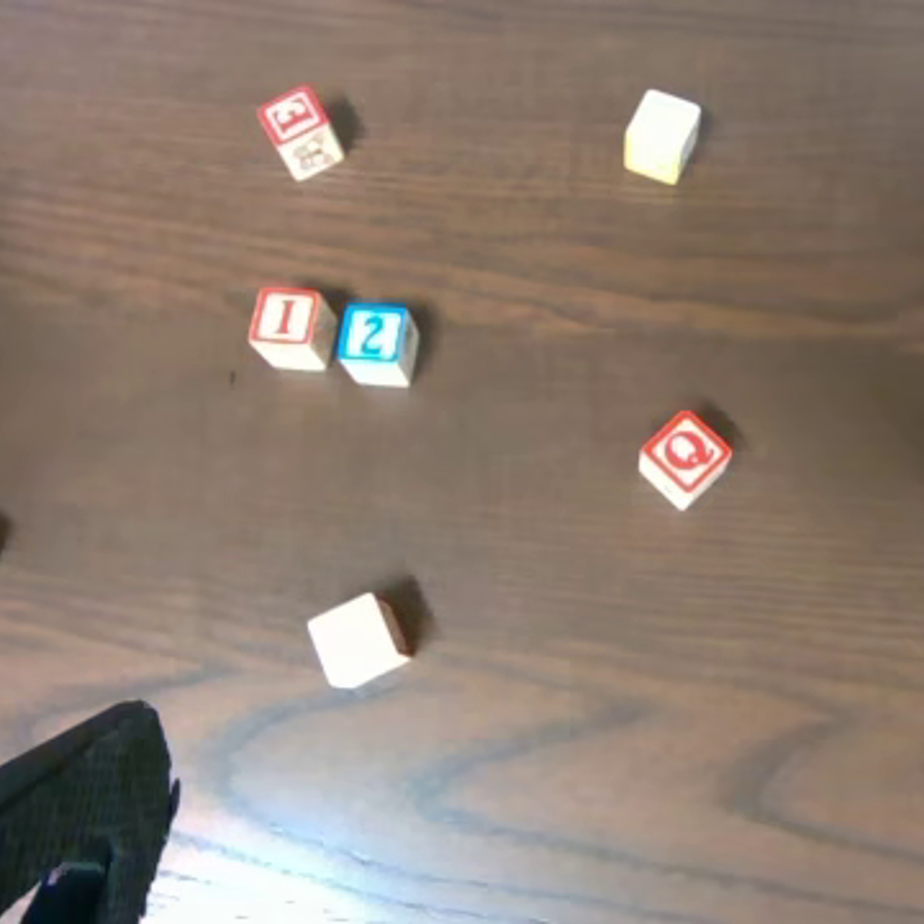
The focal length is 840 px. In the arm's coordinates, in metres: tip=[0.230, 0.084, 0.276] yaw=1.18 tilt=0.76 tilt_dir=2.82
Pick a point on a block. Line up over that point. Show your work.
Block: pixel (686, 453)
Where the gripper would land: (607, 747)
Gap right in the image ≈ 0.037 m
Gap up in the image ≈ 0.125 m
Image right, in the arm's axes = (cos(yaw), sin(yaw)) = (cos(1.18), sin(1.18)) = (0.381, 0.925)
Image up, in the arm's axes = (-sin(yaw), cos(yaw)) = (-0.925, 0.381)
Move = gap right * image right + gap up * image up = 0.037 * (0.381, 0.925) + 0.125 * (-0.925, 0.381) = (-0.102, 0.082) m
New position = tip + move = (0.230, 0.084) + (-0.102, 0.082) = (0.128, 0.166) m
Length of the move = sqrt((-0.102)^2 + 0.082^2) = 0.131 m
Lined up before moving (within 0.02 m)? 0.131 >= 0.02, so no
